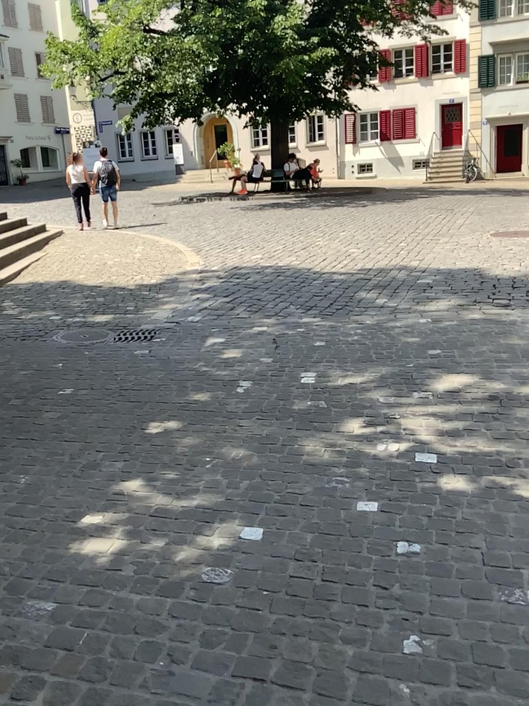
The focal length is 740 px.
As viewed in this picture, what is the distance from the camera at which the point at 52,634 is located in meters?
2.25

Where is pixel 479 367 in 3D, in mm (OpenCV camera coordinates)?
(1393, 94, 4820)

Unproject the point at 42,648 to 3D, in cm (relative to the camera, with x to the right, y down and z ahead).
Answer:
(-66, 88, 219)

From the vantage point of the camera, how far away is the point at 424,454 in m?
3.57

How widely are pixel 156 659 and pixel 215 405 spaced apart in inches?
87.6

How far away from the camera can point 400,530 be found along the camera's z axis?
2842 mm

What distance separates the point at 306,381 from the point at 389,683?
108 inches

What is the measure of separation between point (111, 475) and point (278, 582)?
1184mm

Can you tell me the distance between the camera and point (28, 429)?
13.2 feet

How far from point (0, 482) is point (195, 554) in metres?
1.18

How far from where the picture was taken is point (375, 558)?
8.69 feet

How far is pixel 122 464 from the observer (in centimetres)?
351

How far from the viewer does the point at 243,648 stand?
2.17 metres

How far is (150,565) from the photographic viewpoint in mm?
2618

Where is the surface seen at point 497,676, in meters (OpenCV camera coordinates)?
(0.63, 0.88, 2.04)

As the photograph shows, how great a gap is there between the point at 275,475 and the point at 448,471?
78 centimetres

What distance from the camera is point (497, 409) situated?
4.12 meters
